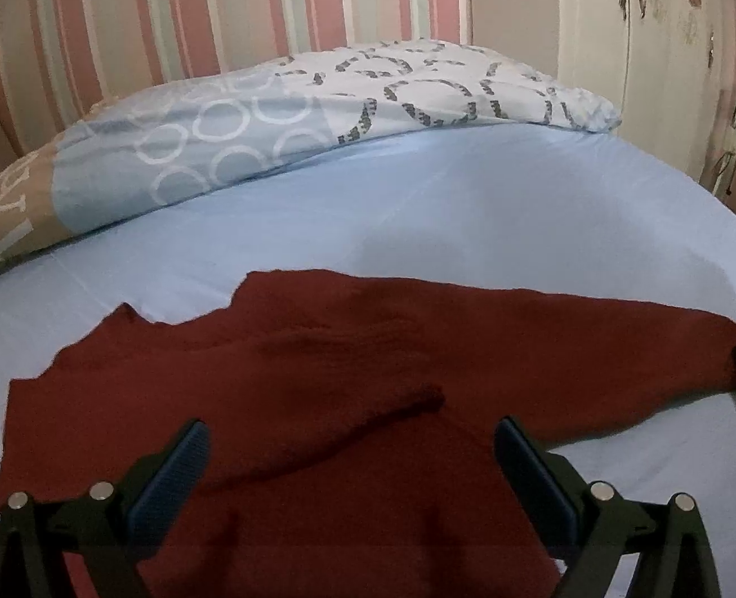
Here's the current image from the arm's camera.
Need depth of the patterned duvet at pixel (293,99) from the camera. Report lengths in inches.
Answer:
19 in
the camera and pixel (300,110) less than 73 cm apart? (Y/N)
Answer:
Y
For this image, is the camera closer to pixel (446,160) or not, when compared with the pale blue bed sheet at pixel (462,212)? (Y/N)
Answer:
N
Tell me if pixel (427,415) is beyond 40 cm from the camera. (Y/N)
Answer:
N
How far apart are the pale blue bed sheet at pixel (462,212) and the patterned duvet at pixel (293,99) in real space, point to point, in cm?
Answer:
32 cm
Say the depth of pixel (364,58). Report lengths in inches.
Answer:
25 in
